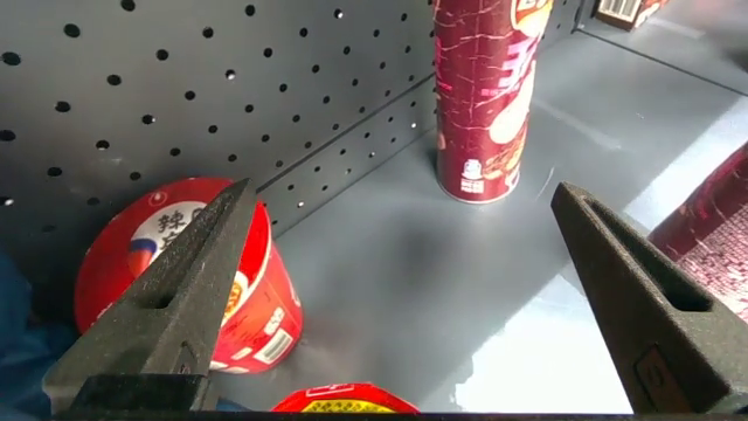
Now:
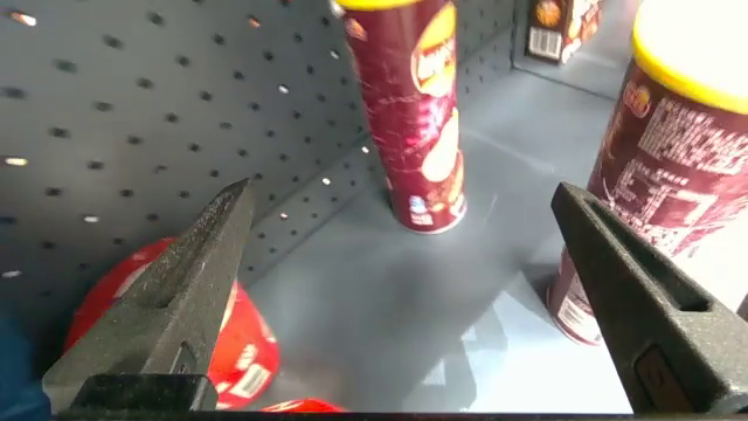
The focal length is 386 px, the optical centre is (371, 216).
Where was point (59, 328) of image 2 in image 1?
[63, 268]
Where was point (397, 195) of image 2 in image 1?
[450, 156]
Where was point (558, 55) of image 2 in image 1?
[632, 19]
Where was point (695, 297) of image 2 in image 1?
on the gripper
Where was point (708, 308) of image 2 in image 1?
on the gripper
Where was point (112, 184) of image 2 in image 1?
[133, 107]
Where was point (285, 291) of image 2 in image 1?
[312, 251]
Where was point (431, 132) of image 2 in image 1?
[512, 83]
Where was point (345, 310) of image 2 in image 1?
[378, 278]
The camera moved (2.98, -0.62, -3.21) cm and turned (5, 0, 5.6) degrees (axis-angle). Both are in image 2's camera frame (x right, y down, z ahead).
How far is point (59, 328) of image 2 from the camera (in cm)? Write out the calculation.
Match in image 1: (63, 268)
Lens distortion: small
Corrected for the turn = (63, 268) rotated by (-5, 0, -5.6) degrees = (65, 333)
Shift in x = 65 − 59 = 6 px, too small to triangulate
Estimated depth ≈ 22.9 cm
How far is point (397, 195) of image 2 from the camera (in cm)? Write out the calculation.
Match in image 1: (450, 156)
Lens distortion: small
Corrected for the turn = (450, 156) rotated by (-5, 0, -5.6) degrees = (445, 183)
Shift in x = 445 − 397 = 48 px
Pixels from centre = 445 − 371 = 74 px
Depth = (focal length × move right − pixels from centre × move ahead) ÷ shift = (386 × 2.98 − 74 × (-3.21)) ÷ 48 = (1150.28 − (-237.54)) ÷ 48 = 1387.82 ÷ 48 = 28.9 cm
